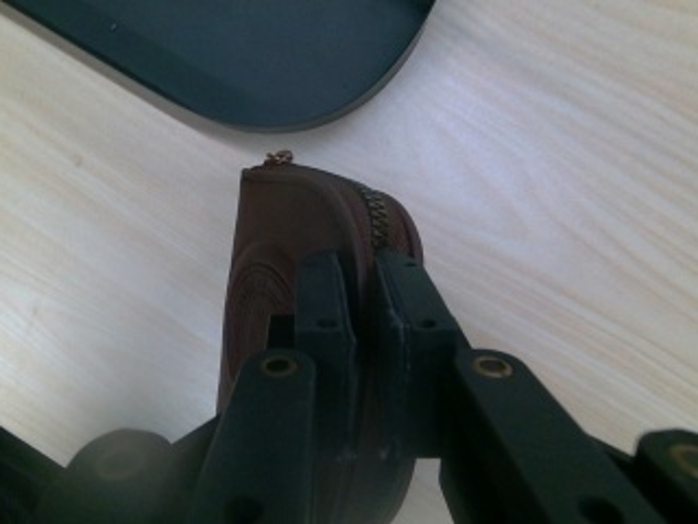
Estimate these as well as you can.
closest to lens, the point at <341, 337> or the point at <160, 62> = point at <341, 337>
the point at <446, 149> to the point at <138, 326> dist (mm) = 177
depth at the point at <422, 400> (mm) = 80
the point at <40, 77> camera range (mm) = 219
